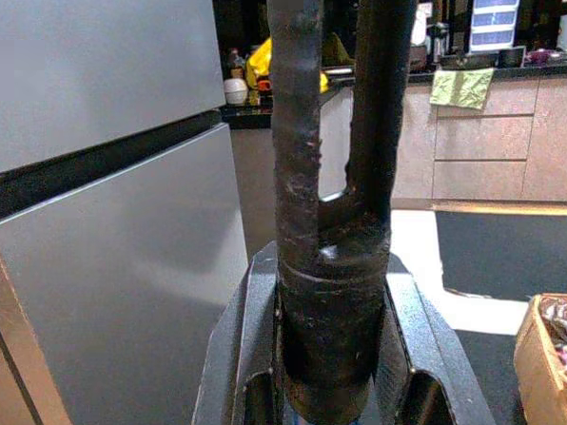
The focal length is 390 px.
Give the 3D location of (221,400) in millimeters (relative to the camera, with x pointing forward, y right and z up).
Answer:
(61, -10, -30)

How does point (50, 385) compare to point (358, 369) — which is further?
point (50, 385)

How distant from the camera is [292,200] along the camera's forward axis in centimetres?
6.2

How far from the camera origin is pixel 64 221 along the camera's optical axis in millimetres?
456

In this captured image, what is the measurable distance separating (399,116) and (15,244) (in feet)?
1.487

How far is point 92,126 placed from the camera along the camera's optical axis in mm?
492

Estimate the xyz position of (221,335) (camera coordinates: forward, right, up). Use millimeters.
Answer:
(70, -11, -22)

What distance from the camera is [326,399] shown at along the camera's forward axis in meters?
0.083

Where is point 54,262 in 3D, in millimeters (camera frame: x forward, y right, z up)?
(448, -263, -58)

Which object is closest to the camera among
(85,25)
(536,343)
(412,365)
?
(412,365)

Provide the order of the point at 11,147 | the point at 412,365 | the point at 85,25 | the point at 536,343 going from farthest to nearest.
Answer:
the point at 536,343, the point at 85,25, the point at 11,147, the point at 412,365

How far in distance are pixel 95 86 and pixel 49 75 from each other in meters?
0.066

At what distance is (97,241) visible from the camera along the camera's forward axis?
50.7 centimetres

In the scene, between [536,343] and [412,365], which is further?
[536,343]

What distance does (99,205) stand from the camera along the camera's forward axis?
50.7cm

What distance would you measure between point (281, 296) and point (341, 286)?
0.046 feet

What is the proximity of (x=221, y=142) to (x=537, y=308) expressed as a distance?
0.916 m

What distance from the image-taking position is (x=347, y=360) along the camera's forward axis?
0.255 ft

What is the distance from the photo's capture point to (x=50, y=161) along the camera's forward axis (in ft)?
1.452

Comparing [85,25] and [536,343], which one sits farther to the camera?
[536,343]

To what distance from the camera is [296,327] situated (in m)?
0.076

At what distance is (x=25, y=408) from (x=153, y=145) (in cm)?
39.4
